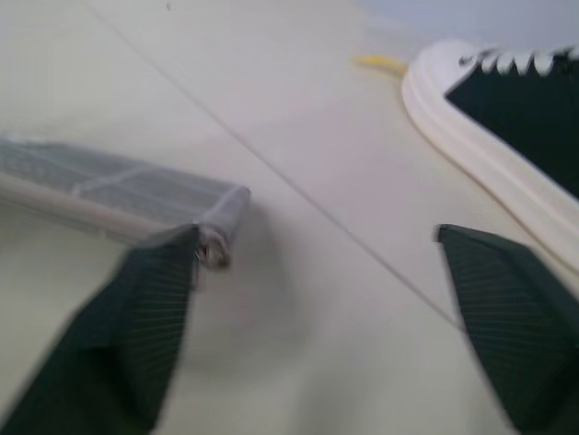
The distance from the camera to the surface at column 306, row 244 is 21.3 cm.
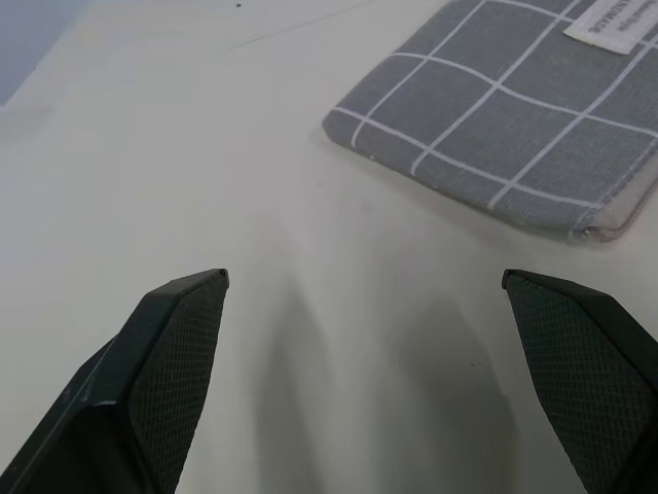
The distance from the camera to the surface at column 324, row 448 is 10.3 cm.
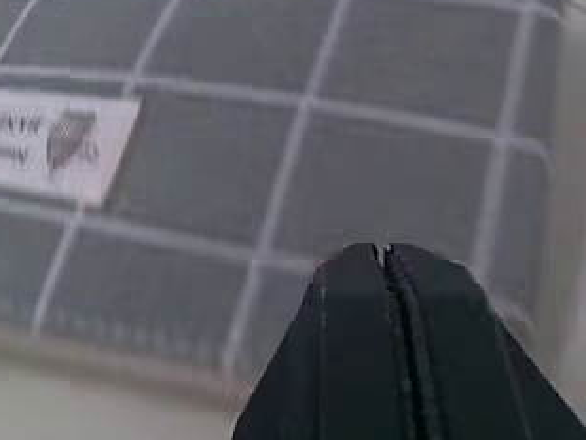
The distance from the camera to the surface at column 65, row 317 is 14.3 cm.
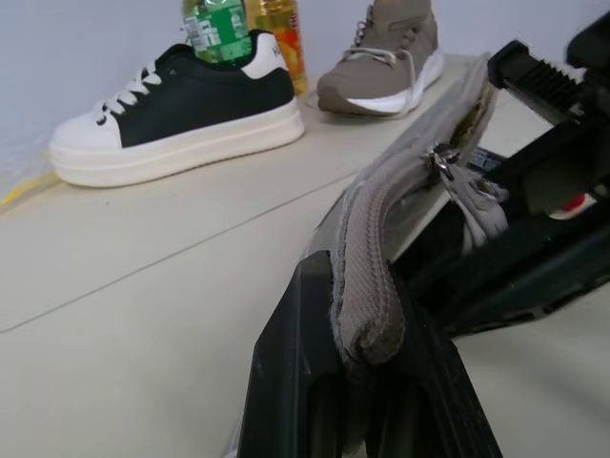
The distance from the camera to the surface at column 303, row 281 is 6.9 cm.
